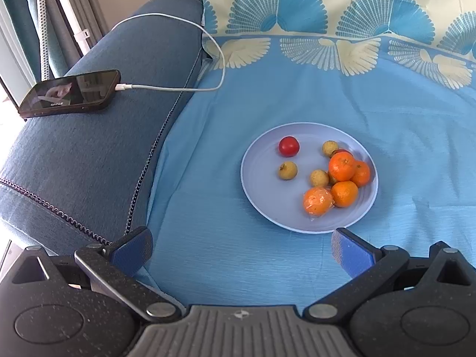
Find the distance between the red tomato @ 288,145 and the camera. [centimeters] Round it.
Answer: Around 41 centimeters.
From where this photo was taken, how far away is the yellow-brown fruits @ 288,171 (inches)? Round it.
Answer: It's roughly 15 inches from the lens.
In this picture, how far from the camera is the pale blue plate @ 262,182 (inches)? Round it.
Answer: It's 15 inches away.
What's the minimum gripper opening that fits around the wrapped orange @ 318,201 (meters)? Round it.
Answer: The wrapped orange @ 318,201: about 0.04 meters.
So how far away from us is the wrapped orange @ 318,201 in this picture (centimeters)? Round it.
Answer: That's 33 centimeters.
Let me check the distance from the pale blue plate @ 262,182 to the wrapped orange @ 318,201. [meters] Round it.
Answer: Estimated: 0.09 meters.
